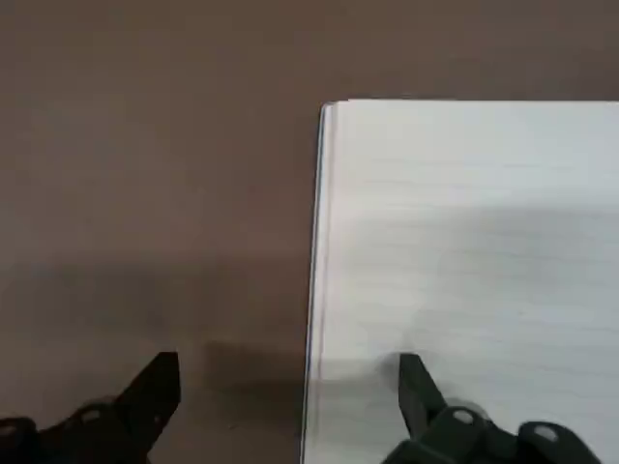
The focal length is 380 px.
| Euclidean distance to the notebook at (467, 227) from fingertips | 3 inches |
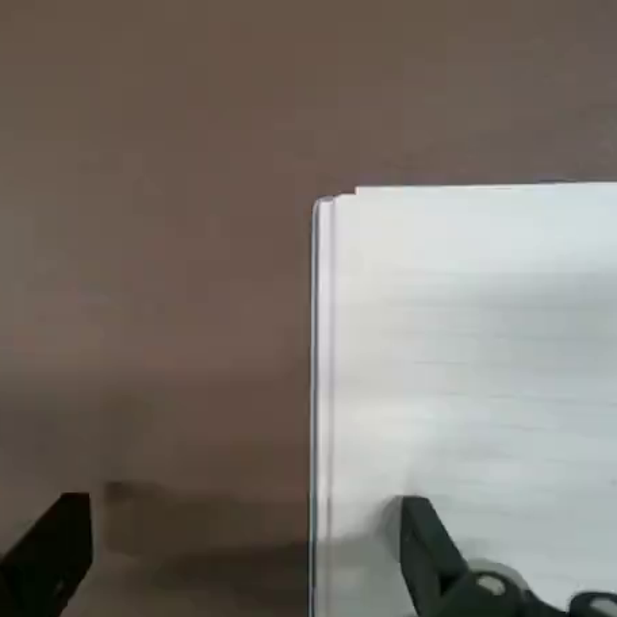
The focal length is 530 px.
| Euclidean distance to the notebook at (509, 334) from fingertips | 3 inches |
